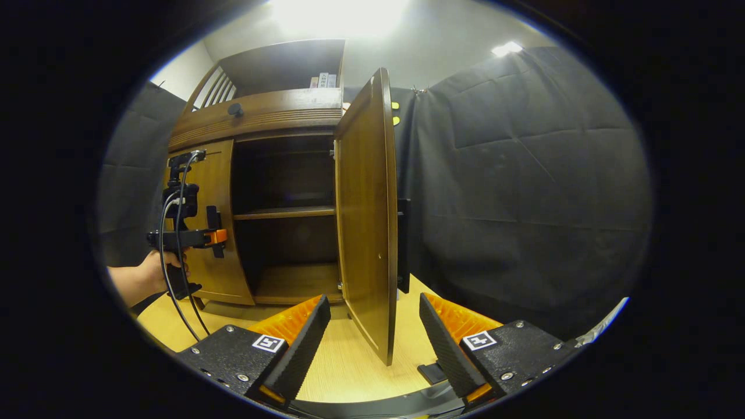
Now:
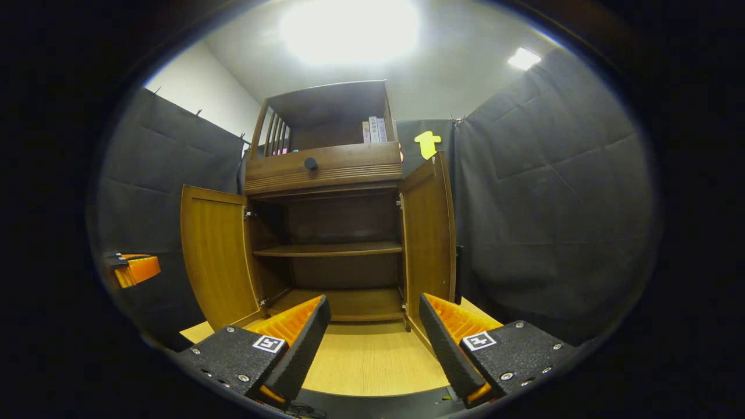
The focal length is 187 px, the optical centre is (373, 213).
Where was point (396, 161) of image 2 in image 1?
[334, 106]
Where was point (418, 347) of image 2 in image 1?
[360, 339]
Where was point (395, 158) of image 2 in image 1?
[333, 103]
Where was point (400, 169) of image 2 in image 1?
[337, 114]
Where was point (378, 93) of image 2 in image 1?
[334, 50]
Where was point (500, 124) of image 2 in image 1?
[467, 94]
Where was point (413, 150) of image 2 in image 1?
hidden
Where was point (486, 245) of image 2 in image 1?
[439, 219]
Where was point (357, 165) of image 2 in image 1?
[287, 110]
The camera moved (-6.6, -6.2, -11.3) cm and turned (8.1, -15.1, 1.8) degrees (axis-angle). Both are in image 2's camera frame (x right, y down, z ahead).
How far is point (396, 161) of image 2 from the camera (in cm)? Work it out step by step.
Match in image 1: (334, 106)
Lens distortion: too large to triangulate
Estimated depth ≈ 57.3 cm
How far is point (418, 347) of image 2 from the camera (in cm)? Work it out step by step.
Match in image 1: (360, 339)
Lens distortion: too large to triangulate
Estimated depth ≈ 44.9 cm
